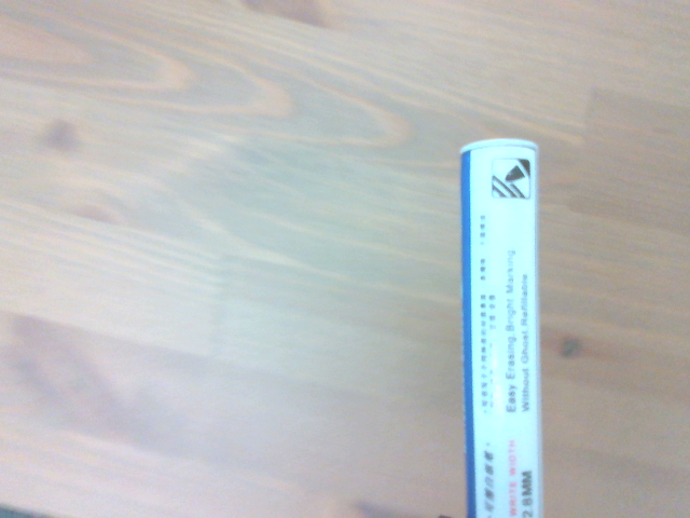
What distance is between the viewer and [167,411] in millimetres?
278

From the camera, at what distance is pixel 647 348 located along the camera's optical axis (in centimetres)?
26.0

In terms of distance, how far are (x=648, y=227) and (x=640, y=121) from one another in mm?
40

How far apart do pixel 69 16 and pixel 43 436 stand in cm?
17.5

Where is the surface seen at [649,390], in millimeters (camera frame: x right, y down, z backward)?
(121, 54, -263)

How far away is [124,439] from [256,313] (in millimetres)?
80

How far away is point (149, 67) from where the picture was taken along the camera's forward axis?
0.857 feet

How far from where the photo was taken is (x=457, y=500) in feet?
0.898

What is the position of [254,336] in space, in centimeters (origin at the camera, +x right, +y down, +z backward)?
(-3.8, 3.4, -27.0)

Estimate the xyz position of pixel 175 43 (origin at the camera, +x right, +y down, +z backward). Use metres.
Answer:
(-0.067, -0.083, -0.259)

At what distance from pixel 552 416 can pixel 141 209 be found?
0.613 ft

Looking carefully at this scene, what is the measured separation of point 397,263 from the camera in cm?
26.2

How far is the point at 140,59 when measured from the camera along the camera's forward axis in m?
0.261

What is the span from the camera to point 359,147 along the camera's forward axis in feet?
0.847

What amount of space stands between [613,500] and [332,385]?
0.124 m

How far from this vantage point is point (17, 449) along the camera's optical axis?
0.286 metres

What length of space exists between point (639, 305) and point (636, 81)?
0.086 meters

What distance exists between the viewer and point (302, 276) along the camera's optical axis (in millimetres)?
266
